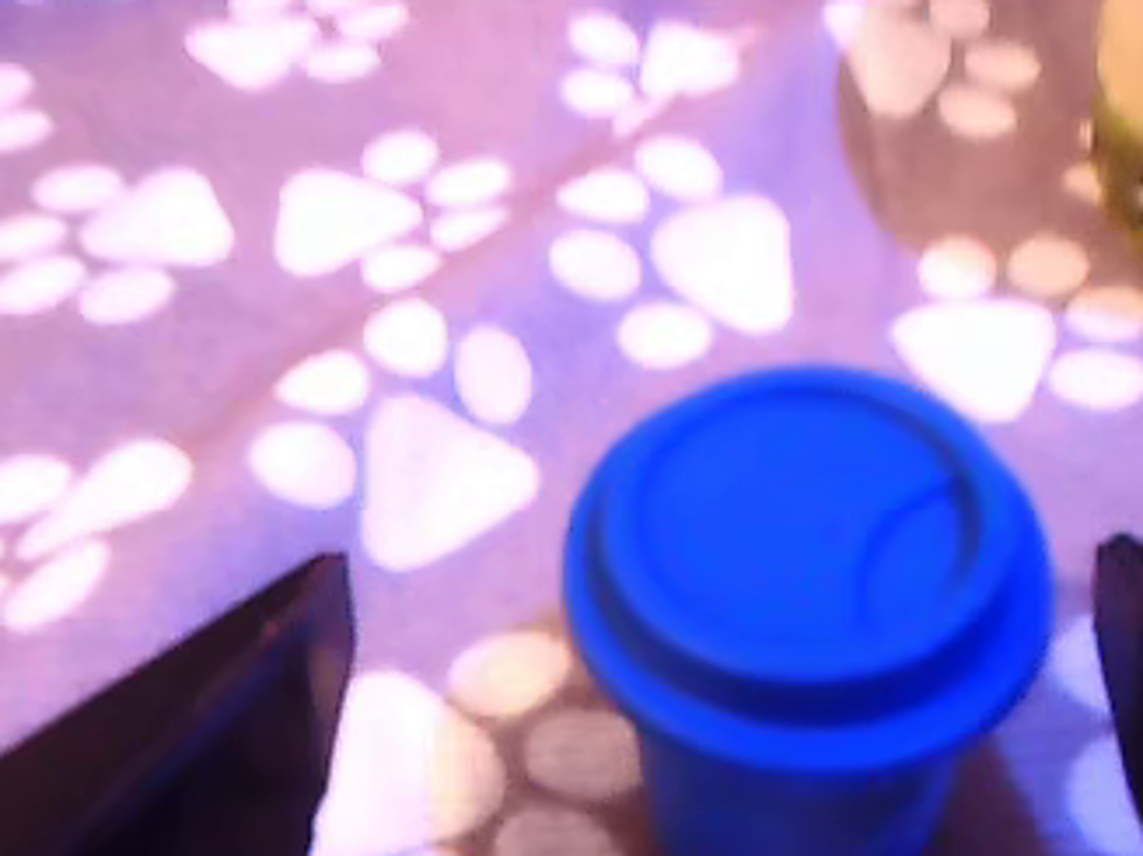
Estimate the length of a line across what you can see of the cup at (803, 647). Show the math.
Real size: about 3.3 cm
Edge pixels: (635, 720), (1043, 544)
Apparent size = sqrt((1043 - 635)^2 + (720 - 544)^2) = 444 px
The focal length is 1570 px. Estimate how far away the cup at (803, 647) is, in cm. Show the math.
Depth = focal length * real size / apparent size = 1570 * 3.3 / 444 = 11.7 cm
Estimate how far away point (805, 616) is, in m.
0.109
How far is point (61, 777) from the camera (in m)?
0.091
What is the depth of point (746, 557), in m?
0.113
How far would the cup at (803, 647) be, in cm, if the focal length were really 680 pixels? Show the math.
Depth = focal length * real size / apparent size = 680 * 3.3 / 444 = 5.1 cm
